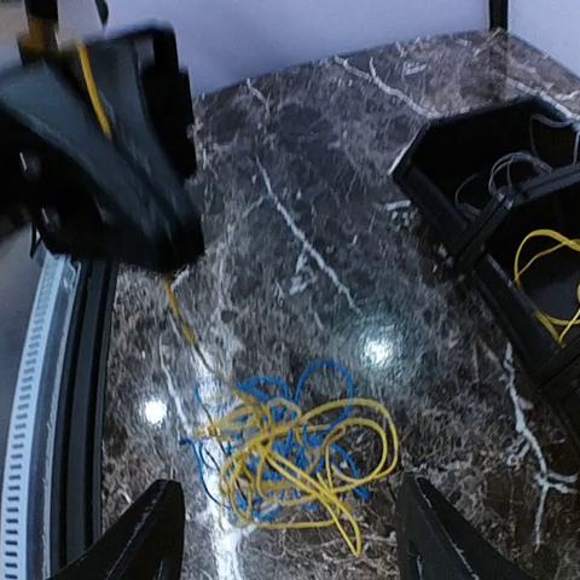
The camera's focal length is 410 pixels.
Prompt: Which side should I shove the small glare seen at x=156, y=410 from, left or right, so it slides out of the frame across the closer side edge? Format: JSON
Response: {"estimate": "right"}

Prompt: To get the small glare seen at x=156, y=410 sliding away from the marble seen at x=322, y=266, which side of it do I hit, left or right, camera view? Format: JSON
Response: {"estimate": "right"}

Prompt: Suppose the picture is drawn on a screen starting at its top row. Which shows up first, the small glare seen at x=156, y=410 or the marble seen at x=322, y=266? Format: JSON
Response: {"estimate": "the marble"}

